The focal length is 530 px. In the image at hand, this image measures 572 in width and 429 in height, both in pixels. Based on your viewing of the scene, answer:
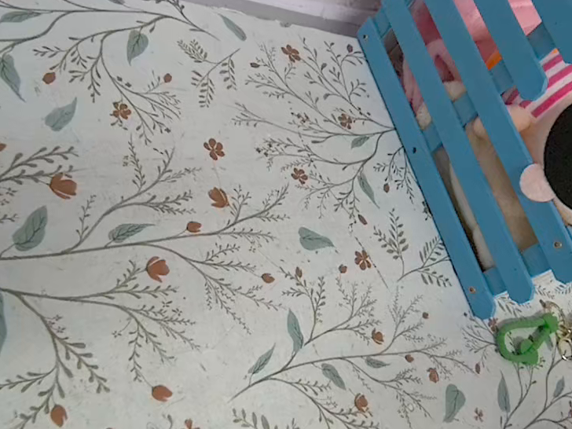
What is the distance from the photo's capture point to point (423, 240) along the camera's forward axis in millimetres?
477

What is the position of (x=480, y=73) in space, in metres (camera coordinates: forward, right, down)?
(0.457, 0.160, -0.107)

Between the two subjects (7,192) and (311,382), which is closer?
(7,192)

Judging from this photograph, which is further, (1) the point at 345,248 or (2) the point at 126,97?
(1) the point at 345,248

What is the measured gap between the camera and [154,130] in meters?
0.390

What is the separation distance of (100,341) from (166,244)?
0.077 meters

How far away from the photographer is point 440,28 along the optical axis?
48.6 cm

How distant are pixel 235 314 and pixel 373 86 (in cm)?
29.6

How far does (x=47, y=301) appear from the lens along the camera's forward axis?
0.295m

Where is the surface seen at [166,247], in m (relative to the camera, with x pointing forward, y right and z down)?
(0.348, -0.080, 0.022)

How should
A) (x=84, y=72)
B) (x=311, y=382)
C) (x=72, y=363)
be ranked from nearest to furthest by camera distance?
(x=72, y=363) < (x=311, y=382) < (x=84, y=72)

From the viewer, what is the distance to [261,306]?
362 millimetres

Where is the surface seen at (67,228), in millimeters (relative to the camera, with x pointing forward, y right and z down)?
(322, -134, 9)

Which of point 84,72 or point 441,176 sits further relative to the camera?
point 441,176

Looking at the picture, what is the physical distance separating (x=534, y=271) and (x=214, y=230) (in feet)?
0.839

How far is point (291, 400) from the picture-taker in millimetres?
339

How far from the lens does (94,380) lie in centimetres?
28.6

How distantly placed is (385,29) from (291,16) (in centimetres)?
9.6

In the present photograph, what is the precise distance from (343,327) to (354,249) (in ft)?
0.225

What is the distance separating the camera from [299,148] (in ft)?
1.492

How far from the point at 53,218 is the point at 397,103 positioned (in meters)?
0.342

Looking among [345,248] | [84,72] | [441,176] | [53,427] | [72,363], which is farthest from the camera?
[441,176]

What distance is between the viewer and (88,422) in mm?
274
